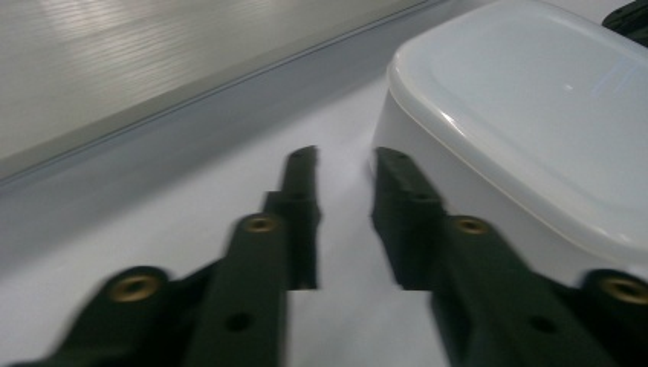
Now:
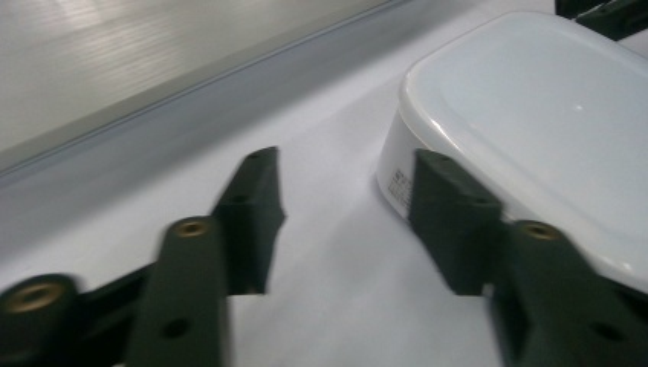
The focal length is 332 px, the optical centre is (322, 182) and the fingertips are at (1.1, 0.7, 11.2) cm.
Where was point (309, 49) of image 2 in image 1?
[325, 55]
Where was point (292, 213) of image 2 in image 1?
[327, 211]
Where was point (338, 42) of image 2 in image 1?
[356, 48]
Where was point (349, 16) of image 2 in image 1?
[367, 22]
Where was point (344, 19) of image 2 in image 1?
[362, 25]
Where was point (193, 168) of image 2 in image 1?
[215, 171]
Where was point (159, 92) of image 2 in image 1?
[170, 98]
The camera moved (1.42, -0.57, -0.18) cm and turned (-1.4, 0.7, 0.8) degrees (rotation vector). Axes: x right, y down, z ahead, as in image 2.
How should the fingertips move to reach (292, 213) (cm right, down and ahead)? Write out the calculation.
In image 1: (327, 211)
Lens distortion: small
Without the rotation = (327, 211) rotated by (1.4, -0.7, -0.8) degrees = (323, 203)
Disparity in x = 323 − 292 = 31 px
Pixels from centre = 323 − 322 = 1 px
Depth = (focal length × move right − pixels from centre × move ahead) / disparity = (332 × 1.42 − 1 × (-0.18)) / 31 = (471.44 − (-0.18)) / 31 = 471.62 / 31 = 15.2 cm
Right of the camera = (x − centre x) × depth / focal length = (292 − 322) × 15.2 / 332 = -1.4 cm
Down from the camera = (y − centre y) × depth / focal length = (213 − 182) × 15.2 / 332 = 1.4 cm
From the fingertips = (right, down, depth) − fingertips = (-1.4, 1.4, 15.2) − (1.1, 0.7, 11.2) = (-2.5, 0.7, 4.0) cm
Is that point where the fingertips would close? no
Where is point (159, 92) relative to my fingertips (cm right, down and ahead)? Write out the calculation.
In image 1: (170, 98)
Lens distortion: small
Without the rotation = (170, 98) rotated by (1.4, -0.7, -0.8) degrees = (163, 91)
Disparity in x = 163 − 159 = 4 px, too small to triangulate
Depth ≈ 17.7 cm
Right of the camera = (x − centre x) × depth / focal length = (159 − 322) × 17.7 / 332 = -8.7 cm
Down from the camera = (y − centre y) × depth / focal length = (92 − 182) × 17.7 / 332 = -4.8 cm
From the fingertips = (right, down, depth) − fingertips = (-8.7, -4.8, 17.7) − (1.1, 0.7, 11.2) = (-9.8, -5.5, 6.5) cm
Is that point where the fingertips would close? no
